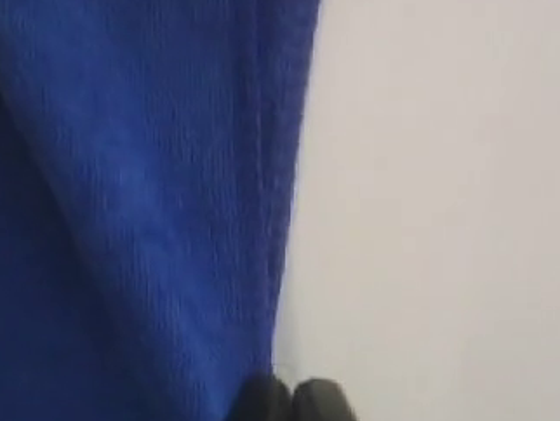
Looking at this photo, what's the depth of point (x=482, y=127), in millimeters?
197 mm
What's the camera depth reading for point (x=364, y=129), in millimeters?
197 mm
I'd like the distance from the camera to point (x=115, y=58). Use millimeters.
179 mm
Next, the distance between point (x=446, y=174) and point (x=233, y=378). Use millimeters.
67 mm
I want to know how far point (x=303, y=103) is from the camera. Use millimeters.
195 mm
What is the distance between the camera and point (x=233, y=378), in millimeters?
188 mm
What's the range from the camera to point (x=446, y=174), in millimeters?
197 mm
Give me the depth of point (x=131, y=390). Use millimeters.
189 mm
